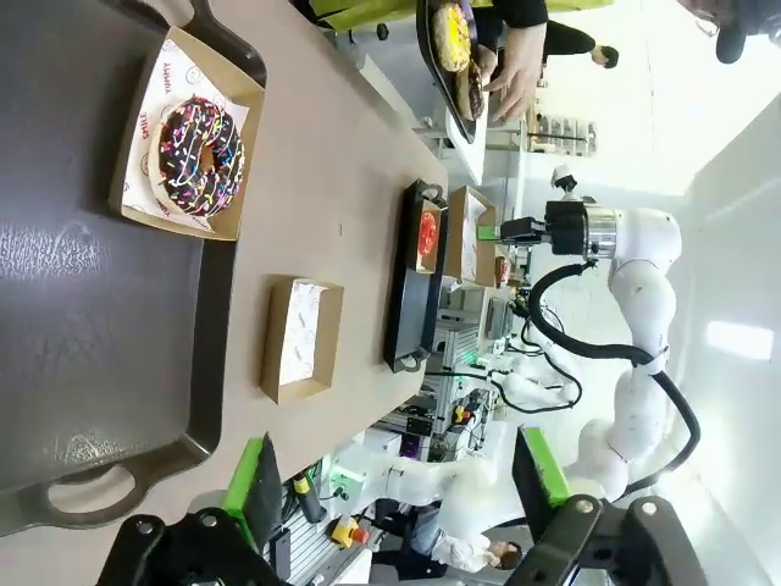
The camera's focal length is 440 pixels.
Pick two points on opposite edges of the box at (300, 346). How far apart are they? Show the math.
Physical size ≈ 15.1 cm
Edge pixels: (294, 399), (309, 279)
Size in the image = √((309 - 294)² + (399 - 279)²) = 121 px
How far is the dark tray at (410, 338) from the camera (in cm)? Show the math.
Physical size ≈ 40.2 cm
Edge pixels: (405, 370), (428, 185)
Size in the image = √((428 - 405)² + (370 - 185)²) = 186 px
Distance from the camera = focal length · physical size / size in the image = 440 · 40.2 / 186 = 95.1 cm
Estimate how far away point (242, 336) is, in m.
0.448
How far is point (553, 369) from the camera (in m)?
2.646
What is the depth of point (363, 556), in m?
1.195
